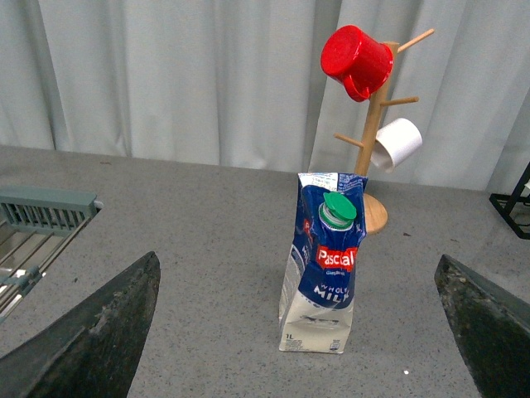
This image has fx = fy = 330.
the red cup near 357,60 sideways distance from gripper - right by 0.105 meters
the red cup near 357,60 vert. offset from the tool axis, wrist cam - up by 0.017 meters
axial distance tip to the red cup near 357,60 - 0.361 meters
